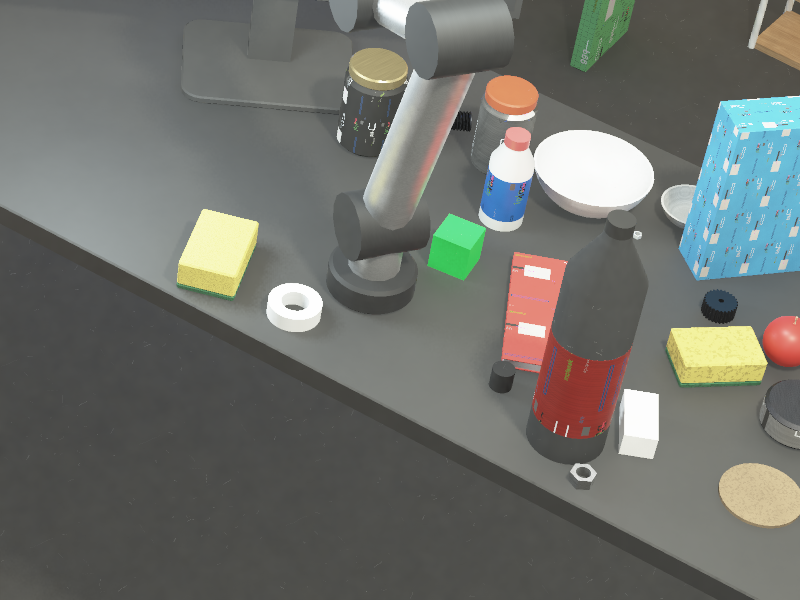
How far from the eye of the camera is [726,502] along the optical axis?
8.395 feet

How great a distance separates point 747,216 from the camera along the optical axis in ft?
9.151

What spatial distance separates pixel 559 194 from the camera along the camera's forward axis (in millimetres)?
2850

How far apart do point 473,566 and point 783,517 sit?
99.5 cm

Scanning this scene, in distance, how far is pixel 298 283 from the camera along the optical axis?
2735 mm

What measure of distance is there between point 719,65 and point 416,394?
82.36 inches

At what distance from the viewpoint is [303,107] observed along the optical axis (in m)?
2.975

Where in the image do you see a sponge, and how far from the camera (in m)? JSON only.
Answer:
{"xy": [217, 255], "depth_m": 2.694}

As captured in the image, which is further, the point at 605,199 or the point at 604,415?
the point at 605,199

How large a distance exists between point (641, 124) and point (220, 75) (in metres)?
1.530

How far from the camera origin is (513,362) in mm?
2674

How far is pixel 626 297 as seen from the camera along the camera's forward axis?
242.5 centimetres

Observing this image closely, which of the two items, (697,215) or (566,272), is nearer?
(566,272)

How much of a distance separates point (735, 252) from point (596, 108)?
1.593 m

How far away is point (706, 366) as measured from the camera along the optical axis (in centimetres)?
267.6

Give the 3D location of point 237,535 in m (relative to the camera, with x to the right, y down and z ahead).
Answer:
(-0.237, 0.344, 3.469)

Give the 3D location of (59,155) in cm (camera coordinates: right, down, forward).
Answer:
(-40.8, -17.3, 284.9)

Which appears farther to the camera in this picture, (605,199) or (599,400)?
(605,199)
